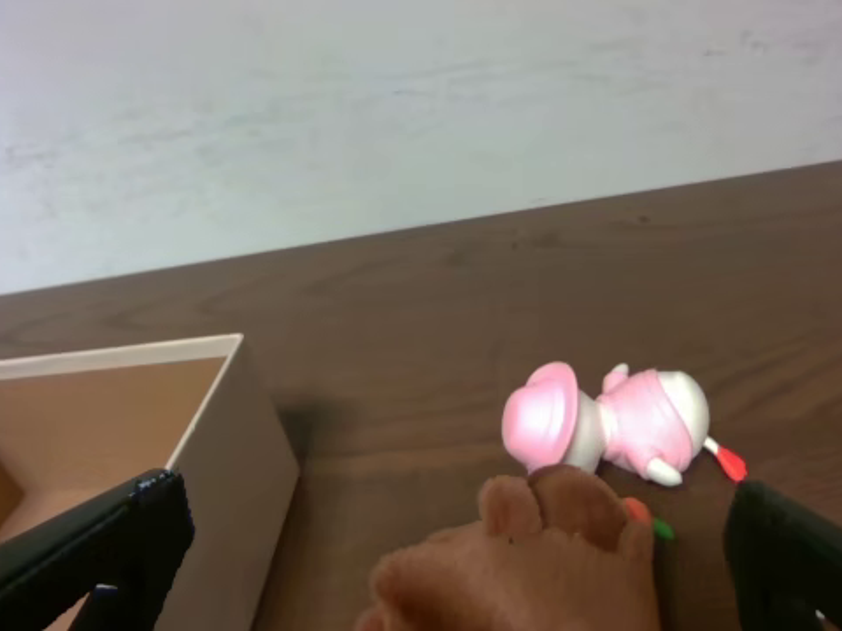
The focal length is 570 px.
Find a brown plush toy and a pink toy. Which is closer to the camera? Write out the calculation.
Brown plush toy: at (542, 568), depth ≈ 18.3 cm
Pink toy: at (639, 428), depth ≈ 28.9 cm
Compare the depths: 18.3 < 28.9
Closer: brown plush toy
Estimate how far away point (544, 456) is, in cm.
28.0
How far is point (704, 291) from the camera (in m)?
0.442
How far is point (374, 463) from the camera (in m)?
0.345
